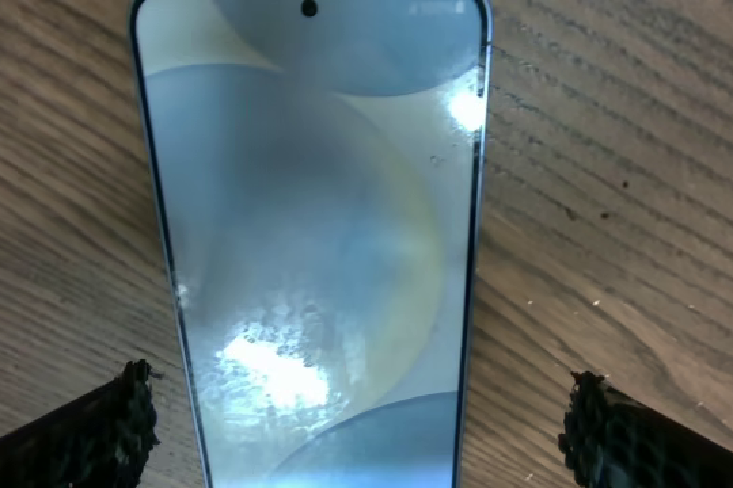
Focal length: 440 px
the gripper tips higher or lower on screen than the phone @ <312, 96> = lower
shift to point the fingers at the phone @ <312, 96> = left: 1.1 cm / up: 5.9 cm
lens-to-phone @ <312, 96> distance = 9.6 cm
